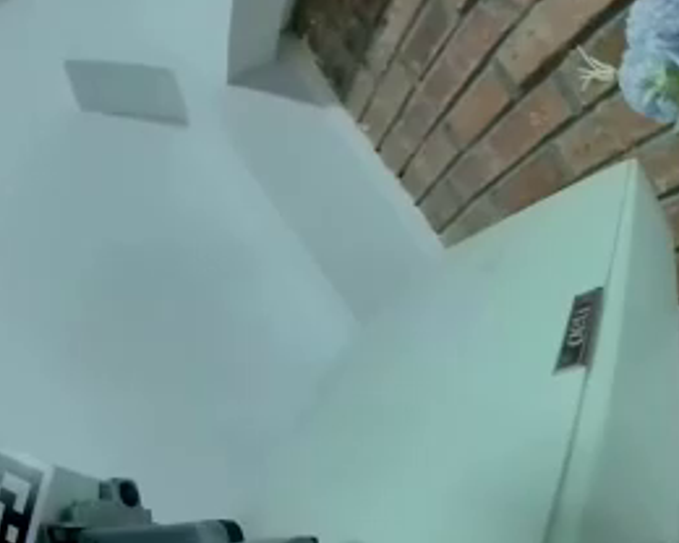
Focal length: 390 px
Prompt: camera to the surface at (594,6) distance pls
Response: approximately 11 inches

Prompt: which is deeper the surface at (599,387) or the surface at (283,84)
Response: the surface at (283,84)

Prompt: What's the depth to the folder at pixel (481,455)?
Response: approximately 3 inches

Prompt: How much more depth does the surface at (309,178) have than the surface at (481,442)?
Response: approximately 23 inches

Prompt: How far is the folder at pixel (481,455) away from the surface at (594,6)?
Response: approximately 16 inches

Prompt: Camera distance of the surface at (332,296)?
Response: approximately 25 inches

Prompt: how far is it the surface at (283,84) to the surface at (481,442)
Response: approximately 29 inches

